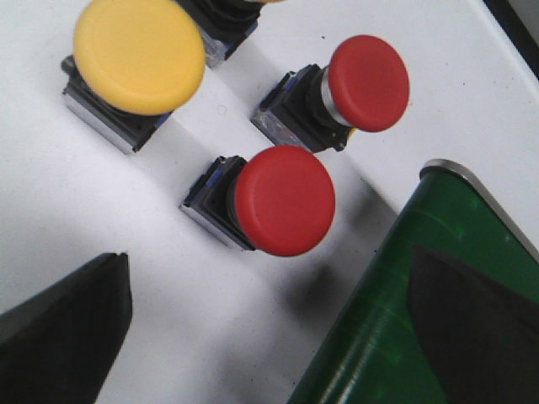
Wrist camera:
Please report the left/right offset of the red button at pixel x=285, y=193 from the gripper. Give it in m. Reply in plain English. Something like 0.006 metres to the right.
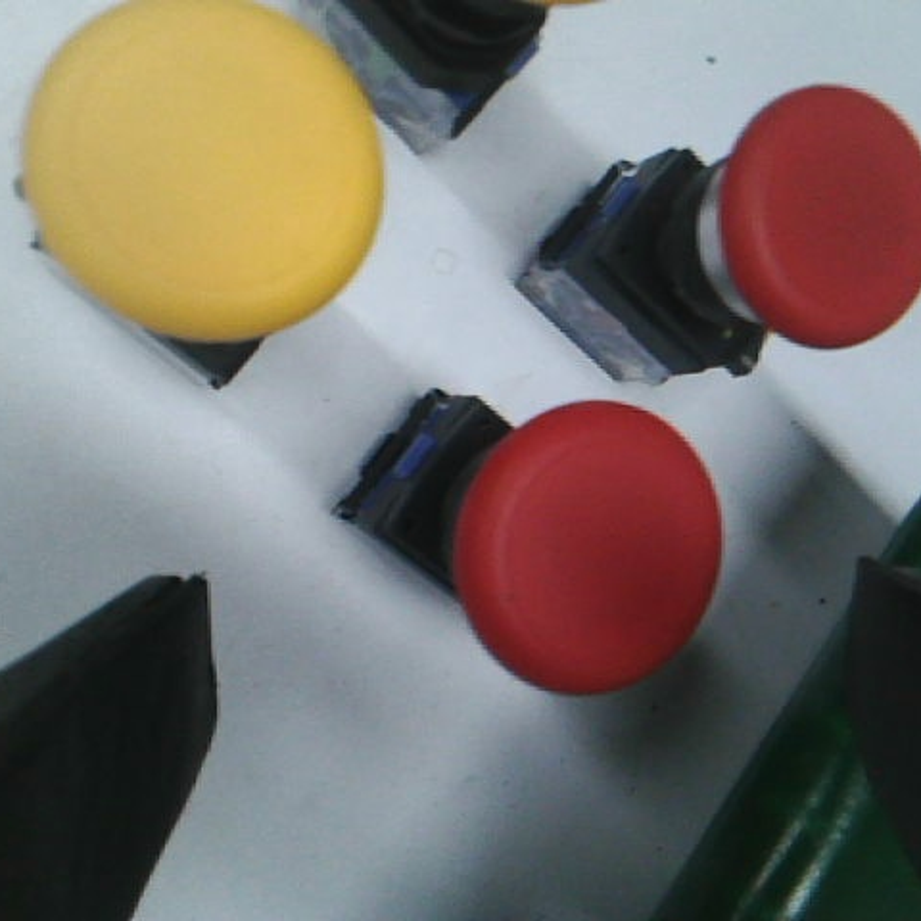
Please report the left/right offset of the red button at pixel x=588, y=542 from the gripper. Give it in m. Reply in plain English. Something like 0.008 metres to the right.
